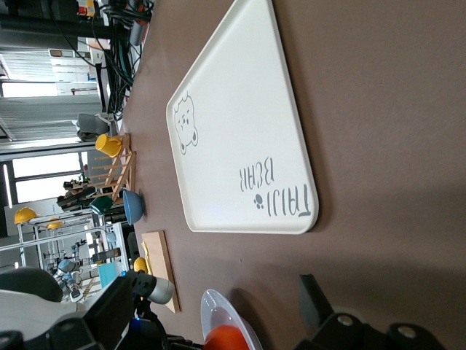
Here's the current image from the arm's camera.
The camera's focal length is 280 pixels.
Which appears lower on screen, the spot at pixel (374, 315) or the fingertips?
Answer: The spot at pixel (374, 315) is lower in the frame.
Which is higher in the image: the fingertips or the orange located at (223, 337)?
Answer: The fingertips are higher in the image.
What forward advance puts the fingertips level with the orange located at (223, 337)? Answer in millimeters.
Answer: About 242 millimeters, forward only.
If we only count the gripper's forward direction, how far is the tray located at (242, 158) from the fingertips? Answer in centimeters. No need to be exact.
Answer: 22 centimeters along the approach axis.
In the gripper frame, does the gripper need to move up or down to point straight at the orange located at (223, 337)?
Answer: You'd move down.
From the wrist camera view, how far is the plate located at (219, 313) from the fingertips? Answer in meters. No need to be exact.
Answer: 0.35 meters away.
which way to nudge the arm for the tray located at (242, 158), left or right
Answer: Going by the photo, right.
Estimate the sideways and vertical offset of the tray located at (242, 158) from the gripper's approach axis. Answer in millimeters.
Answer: It's 22 millimeters to the right and 58 millimeters up in the gripper's frame.
